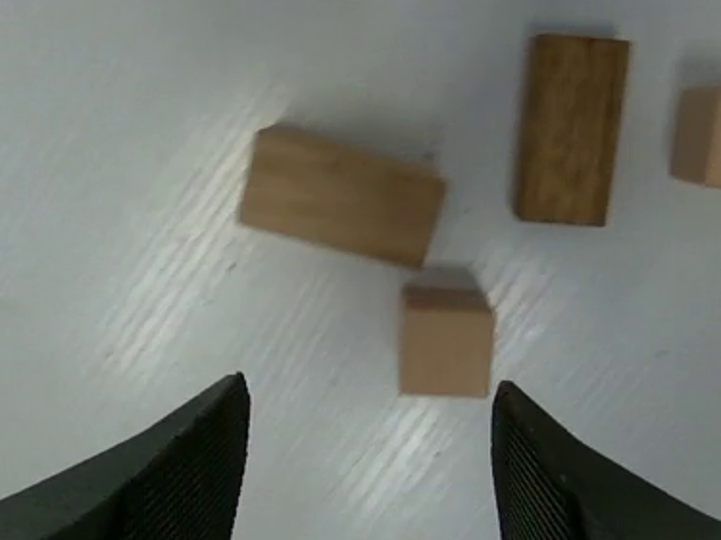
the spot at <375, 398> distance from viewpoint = 27.7 centimeters.
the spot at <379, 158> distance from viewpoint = 24.2 centimeters.
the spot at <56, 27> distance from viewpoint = 25.1 centimeters.
